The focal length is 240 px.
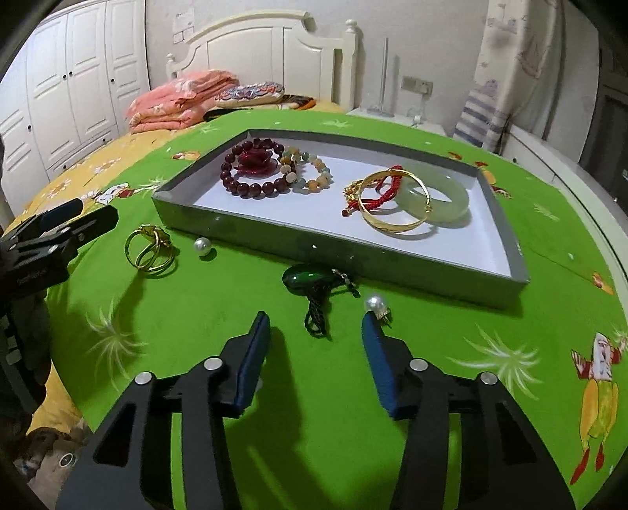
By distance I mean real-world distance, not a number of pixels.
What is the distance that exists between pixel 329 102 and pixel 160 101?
1.024 meters

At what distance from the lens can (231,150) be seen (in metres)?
0.227

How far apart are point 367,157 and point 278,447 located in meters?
0.272

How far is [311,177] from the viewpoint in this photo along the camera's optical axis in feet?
0.758

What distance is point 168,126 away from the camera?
1059 millimetres

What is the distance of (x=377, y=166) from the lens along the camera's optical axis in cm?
25.3

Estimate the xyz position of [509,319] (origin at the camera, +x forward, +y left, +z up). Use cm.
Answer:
(12.4, -13.3, -4.2)

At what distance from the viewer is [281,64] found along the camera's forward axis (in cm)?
110.1

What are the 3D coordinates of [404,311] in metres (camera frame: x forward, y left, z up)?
(0.134, -0.052, -0.031)

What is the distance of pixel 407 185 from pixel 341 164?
0.300ft

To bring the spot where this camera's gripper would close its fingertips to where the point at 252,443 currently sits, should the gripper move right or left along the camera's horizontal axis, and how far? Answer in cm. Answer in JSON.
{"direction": "left", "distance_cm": 3.0}

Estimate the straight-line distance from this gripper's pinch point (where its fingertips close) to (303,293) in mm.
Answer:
23

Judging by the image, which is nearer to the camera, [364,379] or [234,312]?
[364,379]

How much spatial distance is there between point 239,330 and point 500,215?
21.7 cm

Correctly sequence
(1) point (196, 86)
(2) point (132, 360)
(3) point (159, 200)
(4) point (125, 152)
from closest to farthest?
(2) point (132, 360) < (3) point (159, 200) < (4) point (125, 152) < (1) point (196, 86)

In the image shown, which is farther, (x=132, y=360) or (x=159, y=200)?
(x=159, y=200)

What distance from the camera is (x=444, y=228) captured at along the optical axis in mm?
182

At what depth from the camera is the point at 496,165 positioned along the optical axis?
31.6cm

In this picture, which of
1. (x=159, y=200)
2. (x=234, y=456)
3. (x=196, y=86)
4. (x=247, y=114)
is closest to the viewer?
(x=234, y=456)

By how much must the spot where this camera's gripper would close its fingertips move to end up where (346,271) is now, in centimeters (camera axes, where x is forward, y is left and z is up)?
(2.1, -1.8, 2.9)

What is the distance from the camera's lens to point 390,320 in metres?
0.130

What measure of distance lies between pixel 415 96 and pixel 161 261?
4.608 feet

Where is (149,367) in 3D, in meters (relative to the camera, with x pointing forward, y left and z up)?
(0.105, 0.096, -0.062)

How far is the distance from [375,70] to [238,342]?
1441 millimetres

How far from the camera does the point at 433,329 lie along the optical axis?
0.124m

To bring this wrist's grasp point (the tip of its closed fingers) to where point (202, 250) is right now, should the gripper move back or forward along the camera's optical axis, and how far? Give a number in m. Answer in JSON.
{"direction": "forward", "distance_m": 0.029}

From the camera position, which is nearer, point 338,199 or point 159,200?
point 159,200
